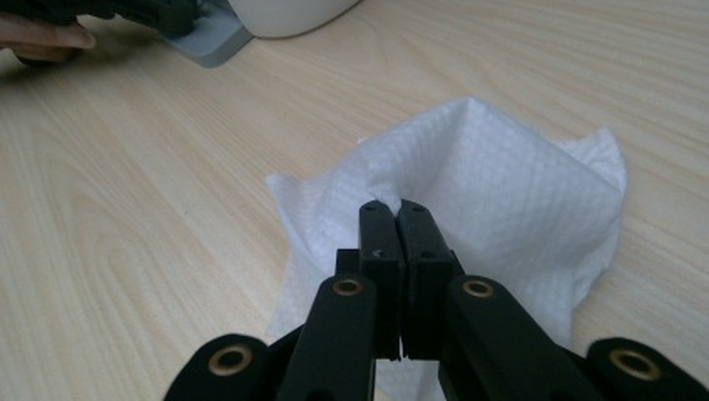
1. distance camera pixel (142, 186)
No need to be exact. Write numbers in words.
nineteen centimetres
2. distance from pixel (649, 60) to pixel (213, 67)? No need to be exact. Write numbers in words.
twenty-three centimetres
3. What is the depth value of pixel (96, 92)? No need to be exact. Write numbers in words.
twenty-five centimetres
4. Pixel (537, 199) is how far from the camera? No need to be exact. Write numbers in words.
eleven centimetres
